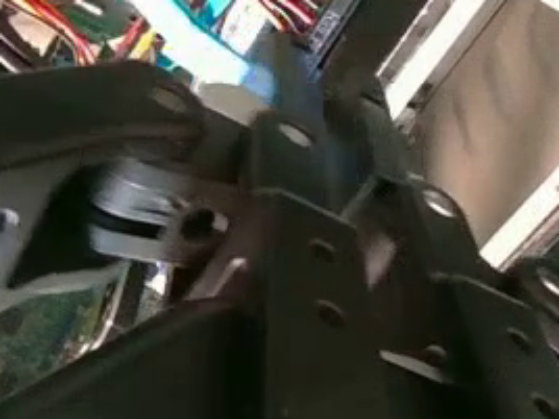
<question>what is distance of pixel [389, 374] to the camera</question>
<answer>The depth is 9.4 centimeters.</answer>
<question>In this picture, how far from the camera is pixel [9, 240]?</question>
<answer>Around 9.7 centimeters.</answer>
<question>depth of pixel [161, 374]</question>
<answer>Around 8.0 centimeters.</answer>
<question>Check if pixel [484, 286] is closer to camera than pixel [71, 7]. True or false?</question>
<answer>True.</answer>
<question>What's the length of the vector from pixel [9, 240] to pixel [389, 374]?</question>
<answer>About 4.6 centimeters apart.</answer>
